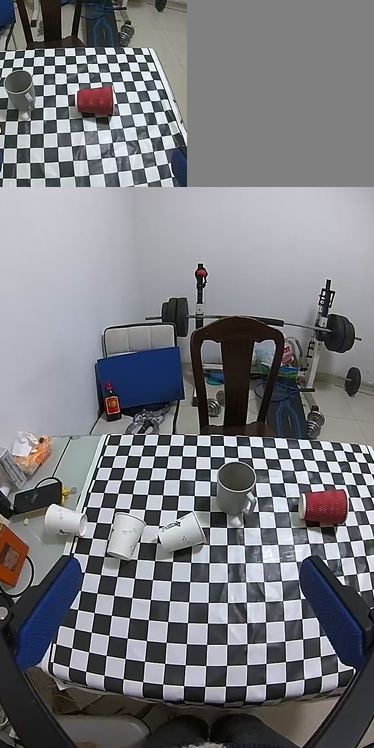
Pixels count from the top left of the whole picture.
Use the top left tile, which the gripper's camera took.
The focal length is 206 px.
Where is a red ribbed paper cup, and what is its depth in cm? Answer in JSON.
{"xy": [96, 100], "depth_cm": 56.1}
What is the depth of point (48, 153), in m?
0.526
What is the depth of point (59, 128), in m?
0.575
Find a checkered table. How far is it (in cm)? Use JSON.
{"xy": [88, 179], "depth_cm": 49.3}
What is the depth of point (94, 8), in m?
1.903
